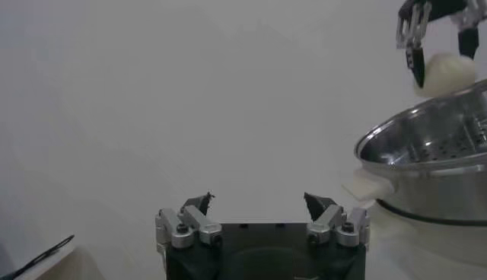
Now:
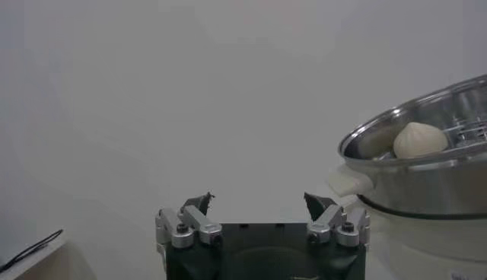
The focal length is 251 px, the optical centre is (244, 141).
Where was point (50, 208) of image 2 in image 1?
[62, 213]
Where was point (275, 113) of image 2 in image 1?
[286, 116]
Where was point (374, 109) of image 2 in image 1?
[386, 109]
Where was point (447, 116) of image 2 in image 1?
[467, 115]
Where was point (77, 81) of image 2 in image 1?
[87, 87]
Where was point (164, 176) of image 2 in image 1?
[174, 180]
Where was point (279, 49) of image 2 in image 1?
[289, 51]
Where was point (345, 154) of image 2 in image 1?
[362, 156]
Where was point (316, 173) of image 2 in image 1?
[328, 176]
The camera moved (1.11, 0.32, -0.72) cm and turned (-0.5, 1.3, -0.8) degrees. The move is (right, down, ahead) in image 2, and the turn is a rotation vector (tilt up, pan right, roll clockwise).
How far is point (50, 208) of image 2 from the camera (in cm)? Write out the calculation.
Same point in image 1: (62, 213)
Lens distortion: small
Corrected for the turn = (62, 213) rotated by (0.5, -1.3, 0.8) degrees = (53, 209)
Disparity in x = 53 - 50 = 3 px, too small to triangulate
Depth: about 64.9 cm
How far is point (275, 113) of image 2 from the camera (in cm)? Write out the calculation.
Same point in image 1: (286, 116)
Lens distortion: small
Corrected for the turn = (286, 116) rotated by (0.5, -1.3, 0.8) degrees = (281, 114)
Disparity in x = 281 - 275 = 6 px, too small to triangulate
Depth: about 63.8 cm
